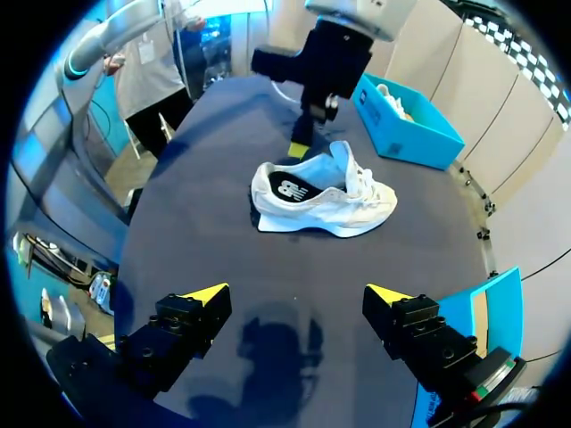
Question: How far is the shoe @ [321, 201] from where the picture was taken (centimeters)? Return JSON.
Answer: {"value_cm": 27.5}

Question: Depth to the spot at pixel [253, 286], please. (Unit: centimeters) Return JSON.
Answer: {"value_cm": 29.8}

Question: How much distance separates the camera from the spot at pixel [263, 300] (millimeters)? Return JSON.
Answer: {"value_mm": 288}

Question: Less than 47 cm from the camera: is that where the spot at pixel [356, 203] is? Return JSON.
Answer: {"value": true}

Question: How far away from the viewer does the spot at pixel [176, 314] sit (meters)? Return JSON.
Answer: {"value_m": 0.061}

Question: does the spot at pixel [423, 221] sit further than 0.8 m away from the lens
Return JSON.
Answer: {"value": false}

